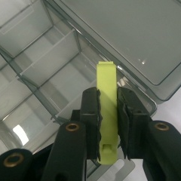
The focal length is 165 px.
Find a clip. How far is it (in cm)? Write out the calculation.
Pixel: (106, 93)
Endpoints: (106, 62), (108, 163)
Span in the image = √((108 − 106)² + (163 − 62)²) = 101 px
Actual span ≈ 5.5 cm
Distance = focal length × actual span / span in the image = 165 × 5.5 / 101 = 9.0 cm
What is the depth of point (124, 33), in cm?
18.3
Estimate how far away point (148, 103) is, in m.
0.135
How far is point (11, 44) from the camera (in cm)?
16.9
